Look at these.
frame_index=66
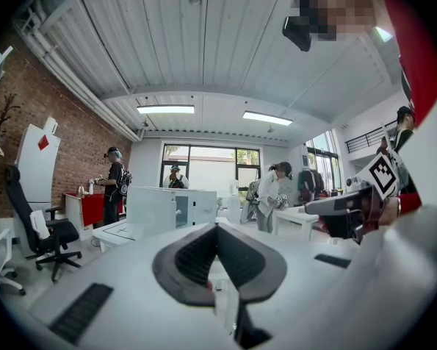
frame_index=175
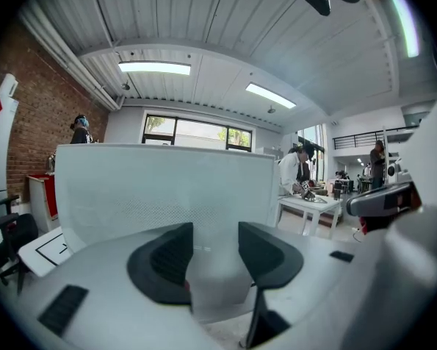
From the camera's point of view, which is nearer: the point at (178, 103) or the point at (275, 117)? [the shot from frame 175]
the point at (178, 103)
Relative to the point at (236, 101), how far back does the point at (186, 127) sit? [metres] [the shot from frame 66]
1.02 m
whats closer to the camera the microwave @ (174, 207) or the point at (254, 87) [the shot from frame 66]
the microwave @ (174, 207)
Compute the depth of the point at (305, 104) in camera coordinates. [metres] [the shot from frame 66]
1.89 m
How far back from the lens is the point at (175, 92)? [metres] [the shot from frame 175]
2.22 m
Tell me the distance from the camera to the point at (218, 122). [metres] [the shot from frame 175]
3.25 m
